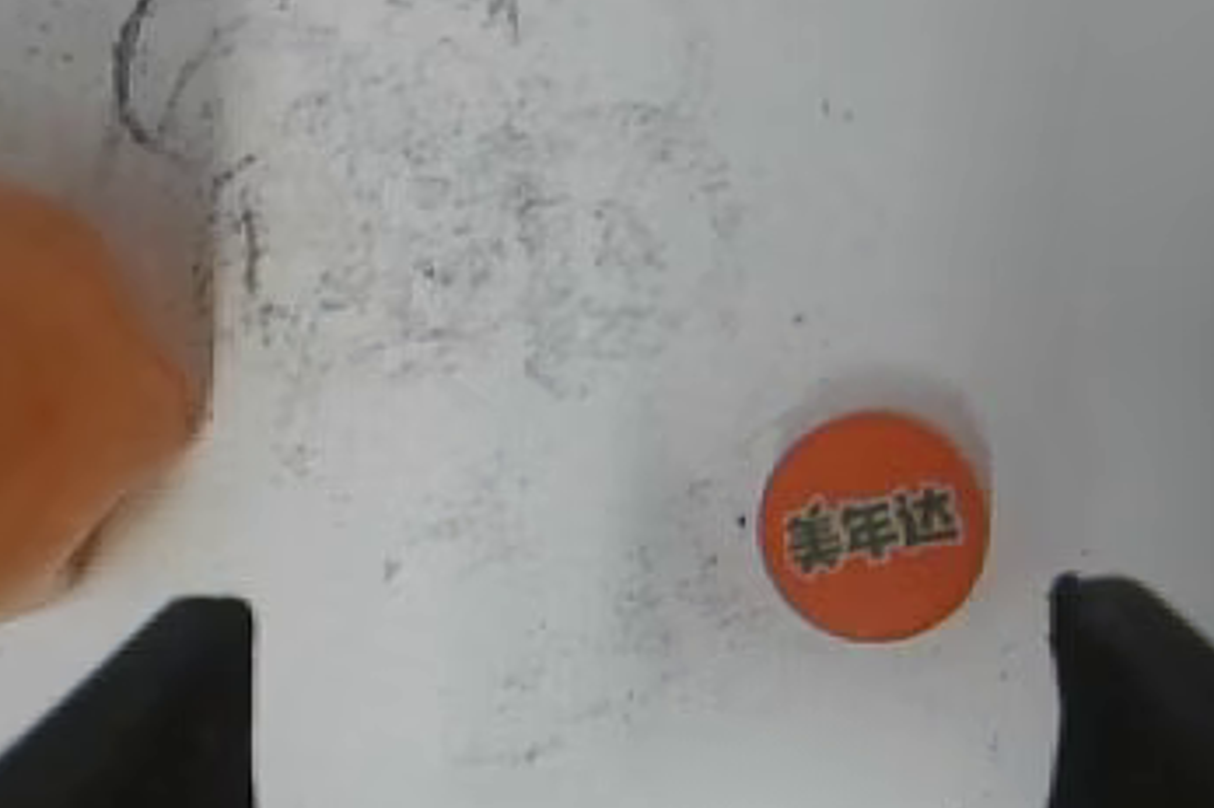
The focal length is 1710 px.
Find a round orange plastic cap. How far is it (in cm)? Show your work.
Position in the image: (876, 505)
Edges: (876, 410), (876, 641)
Apparent span = 641 − 410 = 231 px
Real span ≈ 2.9 cm
Depth = focal length × real span ÷ apparent span = 1710 × 2.9 ÷ 231 = 21.5 cm
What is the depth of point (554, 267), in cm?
23.4
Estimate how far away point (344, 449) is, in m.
0.238
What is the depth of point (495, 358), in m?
0.235
